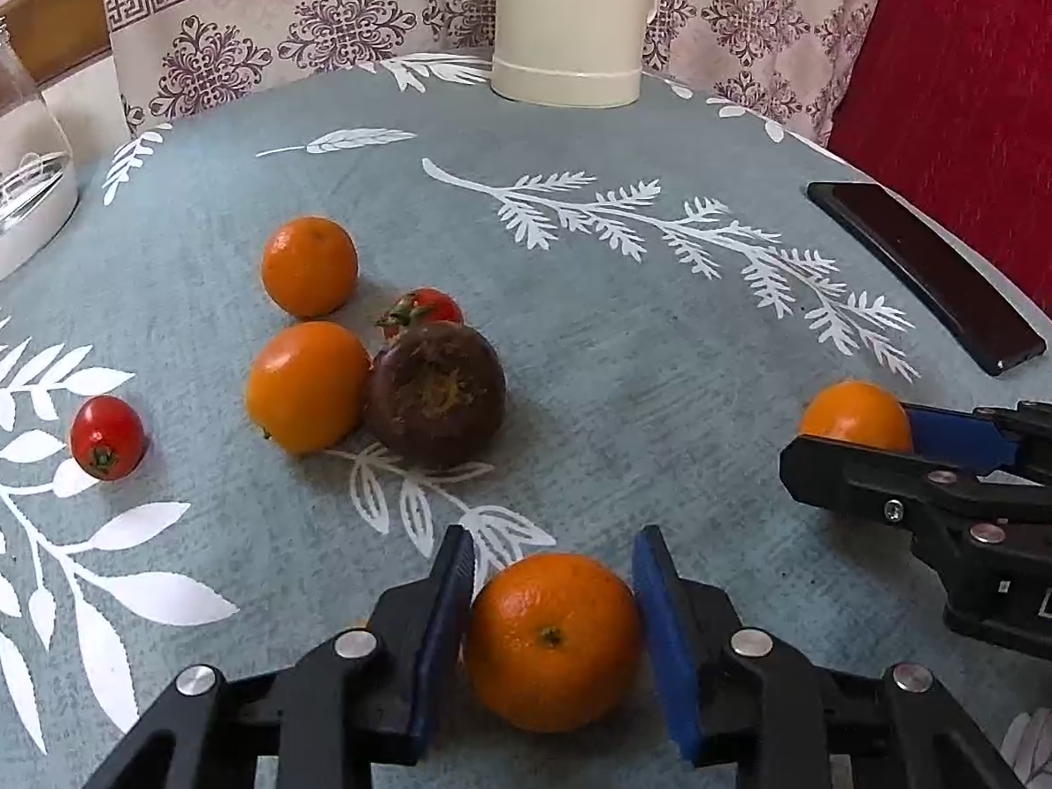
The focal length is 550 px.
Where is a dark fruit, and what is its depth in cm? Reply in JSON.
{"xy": [439, 383], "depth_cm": 15.1}
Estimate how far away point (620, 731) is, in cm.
10.9
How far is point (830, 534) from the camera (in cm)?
14.6
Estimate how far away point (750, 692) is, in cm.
6.8
